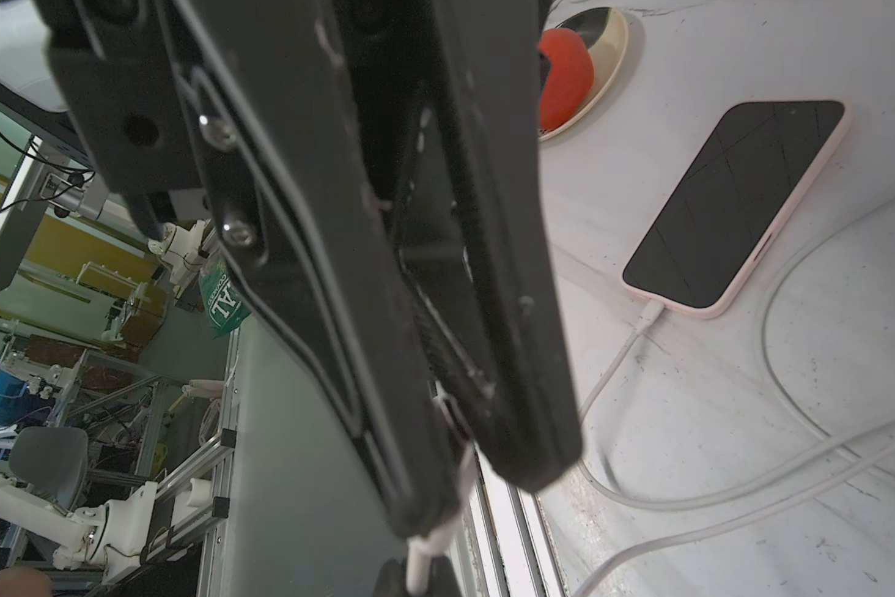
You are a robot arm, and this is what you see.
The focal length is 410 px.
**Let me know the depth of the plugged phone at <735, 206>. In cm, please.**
28.4

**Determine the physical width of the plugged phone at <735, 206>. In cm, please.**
8.1

